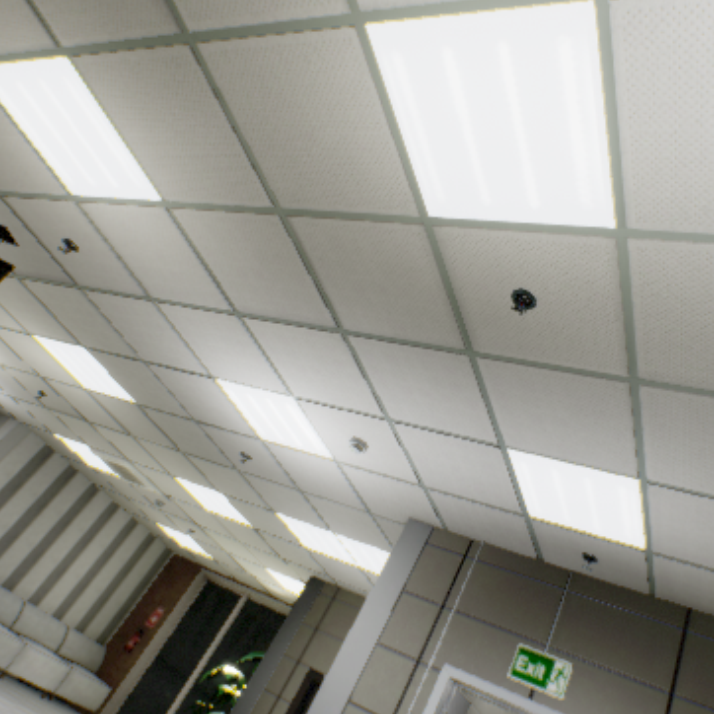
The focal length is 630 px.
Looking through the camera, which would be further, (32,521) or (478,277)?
(32,521)

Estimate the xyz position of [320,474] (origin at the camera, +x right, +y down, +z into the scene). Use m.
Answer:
(-0.32, 1.22, 6.82)

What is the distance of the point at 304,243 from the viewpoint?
3.89m

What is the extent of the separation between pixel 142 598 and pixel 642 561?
12.9 metres

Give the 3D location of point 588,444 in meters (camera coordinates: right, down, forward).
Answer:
(1.51, 0.57, 3.92)

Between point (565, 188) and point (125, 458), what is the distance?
943 centimetres

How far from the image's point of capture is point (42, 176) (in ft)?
16.3

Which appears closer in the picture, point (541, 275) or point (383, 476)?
point (541, 275)

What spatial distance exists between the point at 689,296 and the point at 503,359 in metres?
1.28

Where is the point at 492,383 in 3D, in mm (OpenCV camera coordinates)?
(886, 166, 3968)

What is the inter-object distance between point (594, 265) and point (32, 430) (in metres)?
11.9

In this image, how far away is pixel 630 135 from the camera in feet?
7.38

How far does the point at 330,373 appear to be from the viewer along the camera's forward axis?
16.4 feet

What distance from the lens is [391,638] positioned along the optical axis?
5.75m

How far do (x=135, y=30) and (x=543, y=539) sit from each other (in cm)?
464

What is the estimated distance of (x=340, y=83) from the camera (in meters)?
2.84

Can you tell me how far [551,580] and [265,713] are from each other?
5726 millimetres

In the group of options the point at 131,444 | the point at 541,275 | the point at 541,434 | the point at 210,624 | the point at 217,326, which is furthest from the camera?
the point at 210,624

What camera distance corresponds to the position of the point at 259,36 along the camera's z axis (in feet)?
9.52

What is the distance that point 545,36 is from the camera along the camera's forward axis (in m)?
2.16

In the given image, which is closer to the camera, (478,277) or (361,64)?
(361,64)

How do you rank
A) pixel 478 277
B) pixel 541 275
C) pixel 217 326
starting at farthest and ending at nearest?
pixel 217 326 > pixel 478 277 > pixel 541 275

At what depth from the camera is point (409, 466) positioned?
556cm
